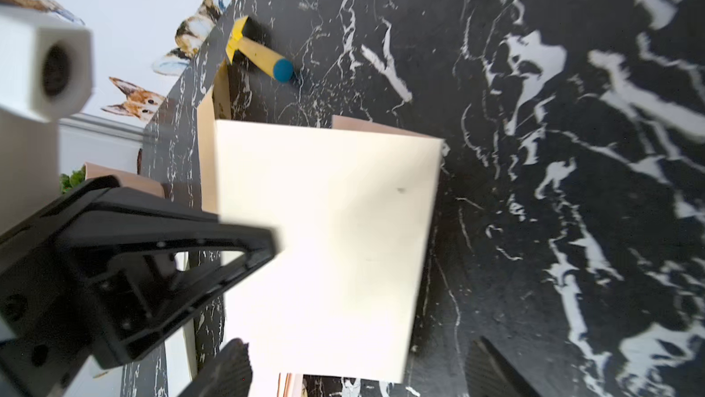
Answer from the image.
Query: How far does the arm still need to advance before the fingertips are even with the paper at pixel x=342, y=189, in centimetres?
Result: 6.6
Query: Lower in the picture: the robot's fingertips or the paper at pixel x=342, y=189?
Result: the robot's fingertips
